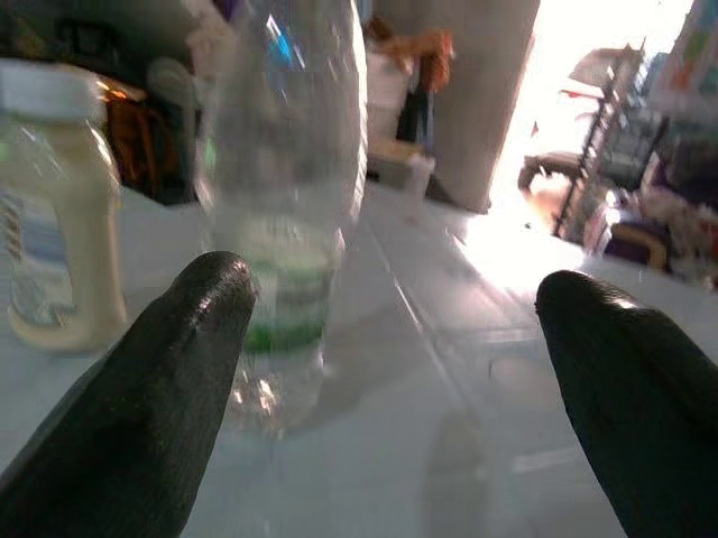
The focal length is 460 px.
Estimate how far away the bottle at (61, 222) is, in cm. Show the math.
Physical size ≈ 13.1 cm
Edges: (53, 67), (68, 350)
Size in the image = √((68 − 53)² + (350 − 67)²) = 283 px
Depth = focal length × physical size / size in the image = 460 × 13.1 / 283 = 21.3 cm
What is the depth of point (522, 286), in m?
0.448
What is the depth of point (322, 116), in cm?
15.7
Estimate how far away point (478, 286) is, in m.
0.427
